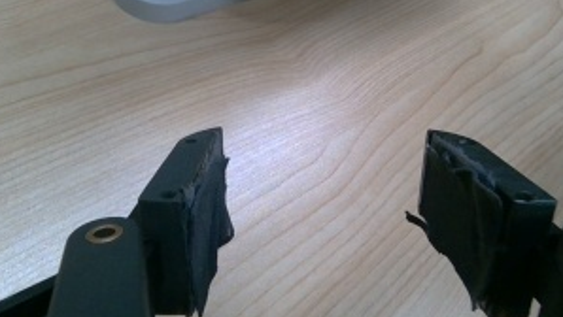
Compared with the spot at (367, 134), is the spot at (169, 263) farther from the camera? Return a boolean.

False

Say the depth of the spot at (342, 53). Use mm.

229mm.

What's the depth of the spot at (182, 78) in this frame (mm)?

186mm.

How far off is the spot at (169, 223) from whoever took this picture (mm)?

74mm.

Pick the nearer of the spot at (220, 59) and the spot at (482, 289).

The spot at (482, 289).

